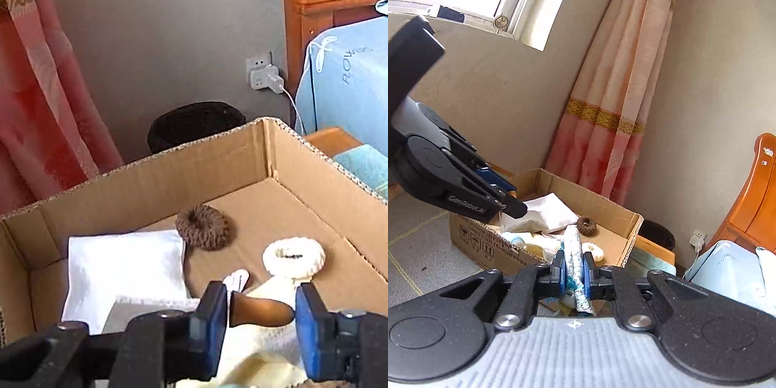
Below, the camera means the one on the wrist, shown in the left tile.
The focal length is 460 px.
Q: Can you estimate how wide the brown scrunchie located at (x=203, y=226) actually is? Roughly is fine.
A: 41 mm
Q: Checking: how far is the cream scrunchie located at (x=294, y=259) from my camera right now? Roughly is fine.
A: 317 mm
